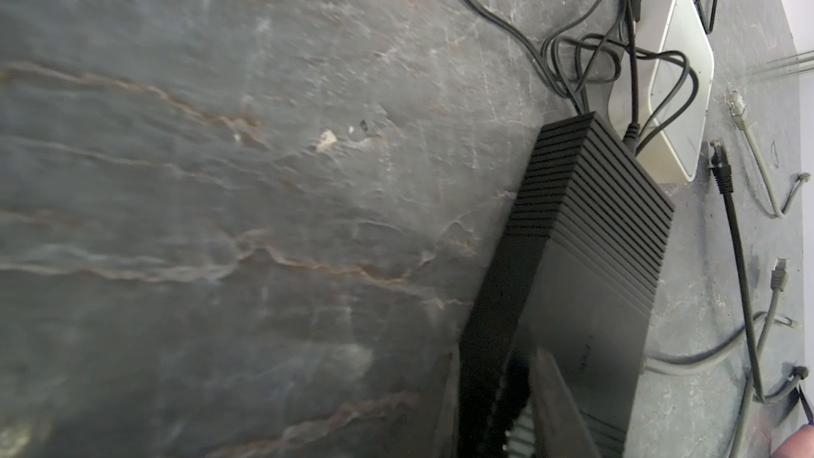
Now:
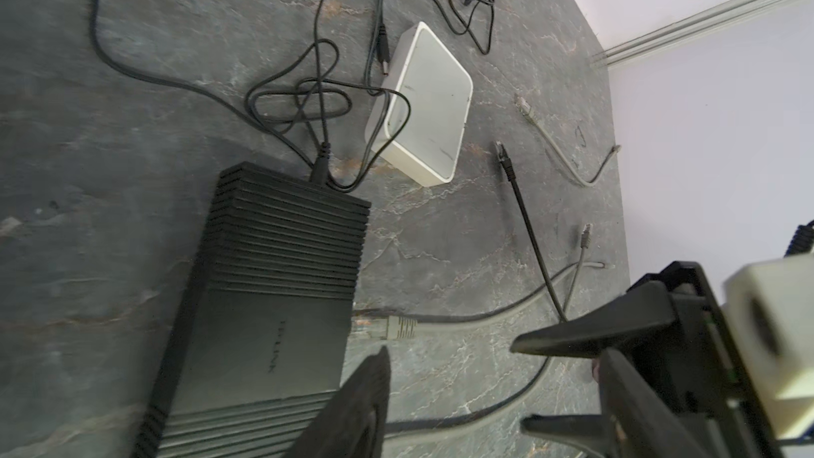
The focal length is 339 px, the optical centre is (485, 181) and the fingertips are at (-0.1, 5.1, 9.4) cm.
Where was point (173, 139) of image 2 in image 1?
[461, 71]
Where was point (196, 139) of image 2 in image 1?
[478, 75]
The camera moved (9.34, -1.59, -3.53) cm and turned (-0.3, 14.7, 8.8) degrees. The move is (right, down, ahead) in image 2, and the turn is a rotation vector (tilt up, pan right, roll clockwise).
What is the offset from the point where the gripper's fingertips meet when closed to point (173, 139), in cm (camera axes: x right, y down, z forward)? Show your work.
Match in image 1: (461, 71)
Lens distortion: small
Corrected for the turn = (461, 71) rotated by (0.3, -14.7, -8.8) degrees = (352, 75)
Disparity in x = 352 - 173 = 179 px
Pixels from centre = 352 - 485 = -133 px
Depth = (focal length · move right - pixels from centre · move ahead) / disparity = (339 · 9.34 - (-133) · (-3.53)) / 179 = (3166.26 - 469.49) / 179 = 2696.77 / 179 = 15.1 cm
Right of the camera ≈ -14.0 cm
Down from the camera ≈ -1.7 cm
Offset = (right, down, depth) - fingertips = (-14.0, -1.7, 15.1) - (-0.1, 5.1, 9.4) = (-13.9, -6.8, 5.7) cm
Between the fingers? no
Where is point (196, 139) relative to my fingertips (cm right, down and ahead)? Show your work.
Match in image 1: (478, 75)
Lens distortion: small
Corrected for the turn = (478, 75) rotated by (0.3, -14.7, -8.8) degrees = (371, 77)
Disparity in x = 371 - 196 = 175 px
Pixels from centre = 371 - 485 = -114 px
Depth = (focal length · move right - pixels from centre · move ahead) / disparity = (339 · 9.34 - (-114) · (-3.53)) / 175 = (3166.26 - 402.42) / 175 = 2763.84 / 175 = 15.8 cm
Right of the camera ≈ -13.6 cm
Down from the camera ≈ -1.8 cm
Offset = (right, down, depth) - fingertips = (-13.6, -1.8, 15.8) - (-0.1, 5.1, 9.4) = (-13.5, -6.9, 6.4) cm
Between the fingers? no
